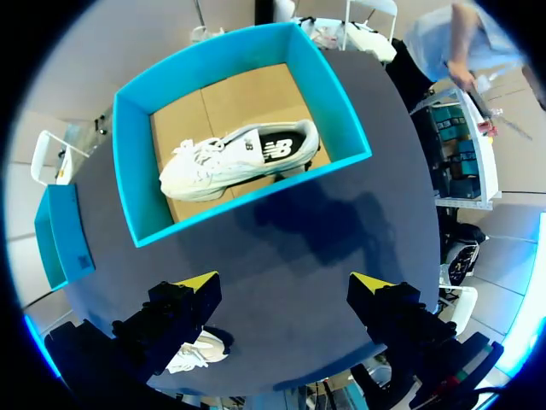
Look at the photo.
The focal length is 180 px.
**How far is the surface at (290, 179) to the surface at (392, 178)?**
Roughly 31.4 cm.

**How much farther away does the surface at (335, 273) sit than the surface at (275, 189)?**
Around 16.7 cm deeper.

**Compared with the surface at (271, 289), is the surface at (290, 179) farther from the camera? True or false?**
False

